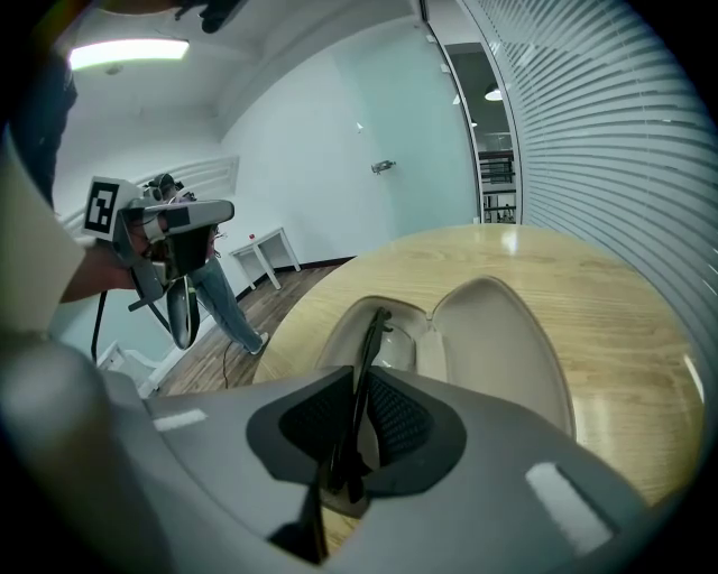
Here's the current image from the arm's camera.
Q1. Please report the distance between the lens and the spot at pixel [235, 181].
A1. around 2.03 m

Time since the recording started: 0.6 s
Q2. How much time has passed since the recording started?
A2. 0.6 s have passed since the recording started.

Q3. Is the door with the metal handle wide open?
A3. No, that door is closed.

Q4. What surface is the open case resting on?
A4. A light wooden tabletop.

Q5. The white side table at [258, 242] is less than 4 m from camera, true? True or false?
A5. true

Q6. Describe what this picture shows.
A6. A gripper holds a dark, thin object, which looks like a pair of glasses, over an open beige case on a round wooden table, with another hand-held gripper and a person's legs off to the left.

